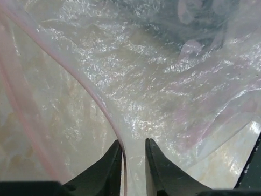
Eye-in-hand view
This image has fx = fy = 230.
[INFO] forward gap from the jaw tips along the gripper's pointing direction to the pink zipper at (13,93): 5.7 centimetres
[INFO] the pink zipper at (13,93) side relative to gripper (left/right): left
